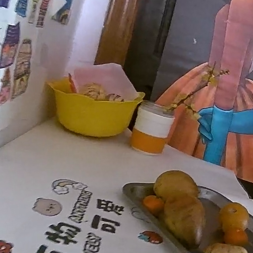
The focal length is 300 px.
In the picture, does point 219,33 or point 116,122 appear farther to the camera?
point 219,33

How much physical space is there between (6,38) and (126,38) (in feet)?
1.45

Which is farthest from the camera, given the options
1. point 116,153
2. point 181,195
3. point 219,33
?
point 219,33

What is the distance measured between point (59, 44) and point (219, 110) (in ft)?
1.91

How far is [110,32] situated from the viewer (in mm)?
751

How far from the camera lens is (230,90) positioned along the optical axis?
97.3 centimetres

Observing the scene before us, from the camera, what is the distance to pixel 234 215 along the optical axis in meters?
0.38

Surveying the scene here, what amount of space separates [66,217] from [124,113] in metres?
0.34

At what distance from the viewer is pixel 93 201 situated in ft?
1.25

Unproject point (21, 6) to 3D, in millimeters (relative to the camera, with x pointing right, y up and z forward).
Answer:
(-144, 179, 389)

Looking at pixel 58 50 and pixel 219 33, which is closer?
pixel 58 50

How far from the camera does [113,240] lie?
0.997ft

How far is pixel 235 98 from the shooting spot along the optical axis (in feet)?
3.21

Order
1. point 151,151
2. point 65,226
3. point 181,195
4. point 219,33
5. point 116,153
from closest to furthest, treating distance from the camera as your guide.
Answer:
point 65,226, point 181,195, point 116,153, point 151,151, point 219,33

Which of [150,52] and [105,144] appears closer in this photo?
[105,144]

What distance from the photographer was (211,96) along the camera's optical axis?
98.2 centimetres

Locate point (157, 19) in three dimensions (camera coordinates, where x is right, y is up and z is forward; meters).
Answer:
(0.111, 0.357, 0.949)

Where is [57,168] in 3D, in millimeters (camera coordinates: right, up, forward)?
(-107, -63, 450)

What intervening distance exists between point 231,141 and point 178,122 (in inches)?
7.92

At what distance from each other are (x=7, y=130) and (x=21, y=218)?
9.08 inches

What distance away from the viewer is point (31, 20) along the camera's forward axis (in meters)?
0.46

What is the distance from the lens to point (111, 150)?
0.61 metres

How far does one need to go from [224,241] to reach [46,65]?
18.92 inches
